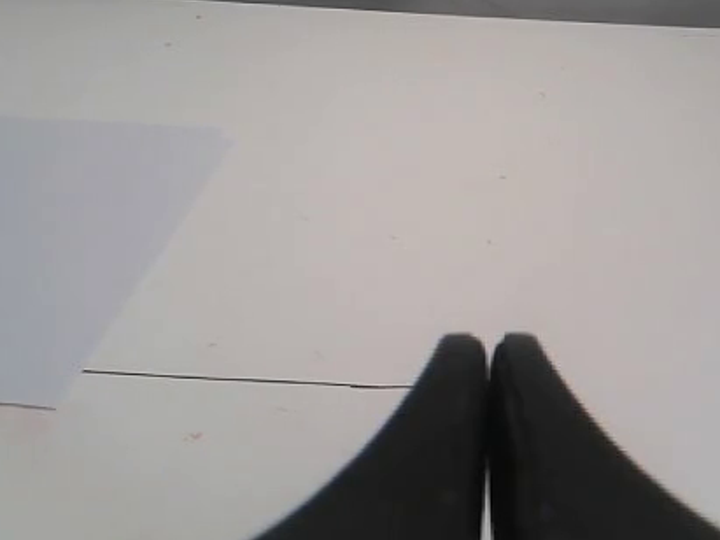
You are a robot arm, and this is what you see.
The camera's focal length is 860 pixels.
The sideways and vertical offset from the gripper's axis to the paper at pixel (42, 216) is 0.215 meters to the left and 0.087 meters down.
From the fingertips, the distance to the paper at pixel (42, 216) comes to 0.385 meters.
